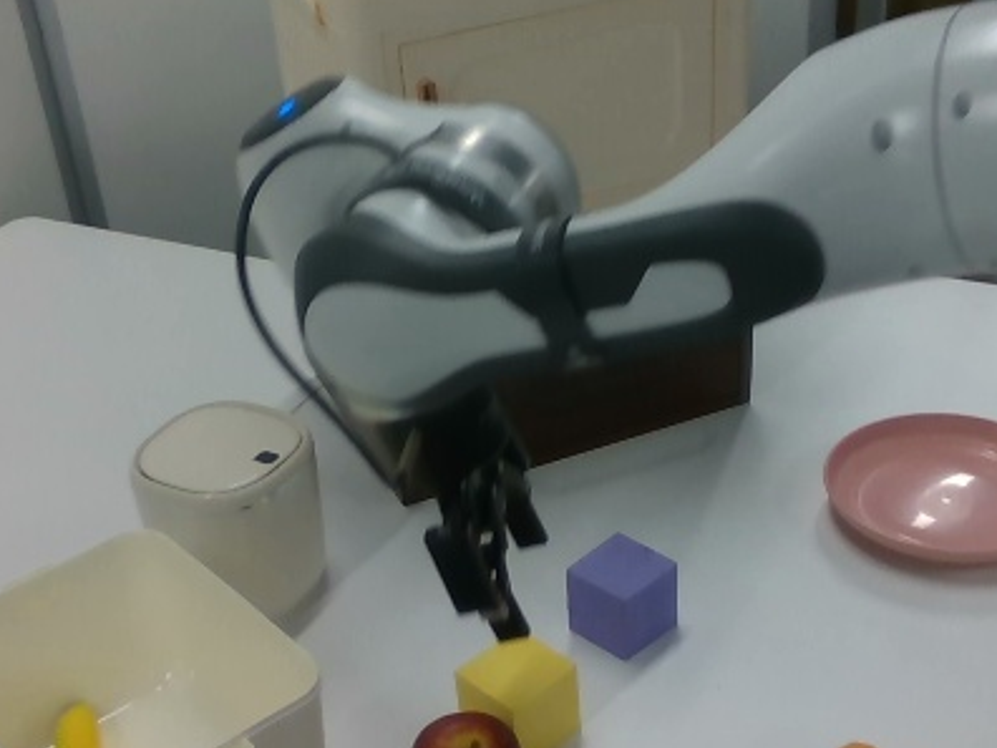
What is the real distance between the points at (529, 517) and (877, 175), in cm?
43.7
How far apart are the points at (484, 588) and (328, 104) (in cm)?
29.0
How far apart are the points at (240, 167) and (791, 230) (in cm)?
31.7
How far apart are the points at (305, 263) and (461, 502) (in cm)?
23.1
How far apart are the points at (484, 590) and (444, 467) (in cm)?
7.5
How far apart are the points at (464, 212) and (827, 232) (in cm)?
17.9
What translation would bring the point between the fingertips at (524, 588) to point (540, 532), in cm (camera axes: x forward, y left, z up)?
2.9, -1.1, 3.3
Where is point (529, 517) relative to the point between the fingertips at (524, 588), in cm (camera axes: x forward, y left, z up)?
2.3, -0.4, 4.3
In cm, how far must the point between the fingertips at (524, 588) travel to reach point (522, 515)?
5.1
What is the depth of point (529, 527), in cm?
100.8
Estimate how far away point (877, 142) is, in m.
0.61
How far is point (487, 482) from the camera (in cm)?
92.1
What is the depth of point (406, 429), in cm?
88.0
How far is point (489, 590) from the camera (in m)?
0.89
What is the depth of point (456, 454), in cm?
88.6
